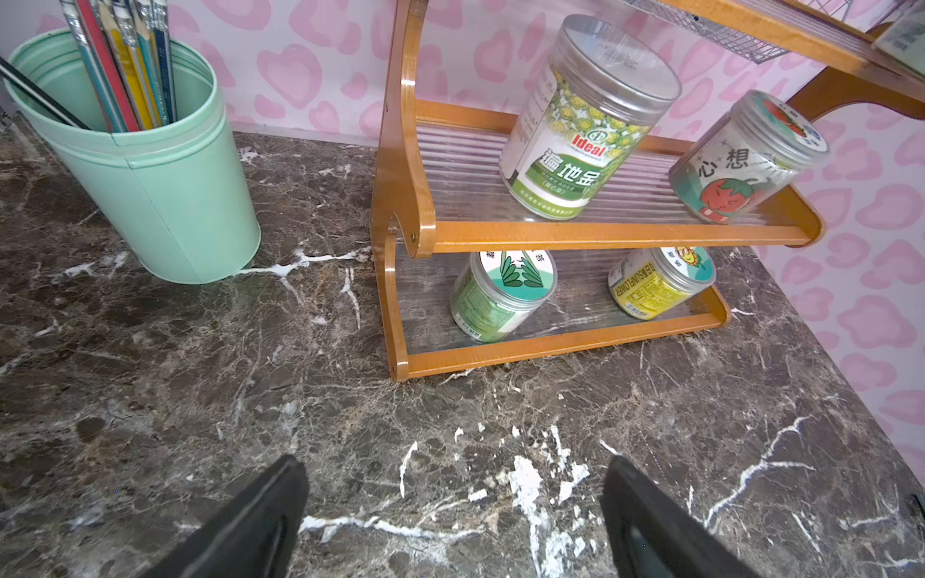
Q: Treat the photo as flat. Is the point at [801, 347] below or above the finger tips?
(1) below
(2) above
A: (2) above
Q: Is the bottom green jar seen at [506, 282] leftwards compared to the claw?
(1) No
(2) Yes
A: (1) No
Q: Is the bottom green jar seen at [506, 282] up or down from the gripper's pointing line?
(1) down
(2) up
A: (1) down
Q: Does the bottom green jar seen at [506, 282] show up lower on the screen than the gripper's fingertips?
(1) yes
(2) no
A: (2) no
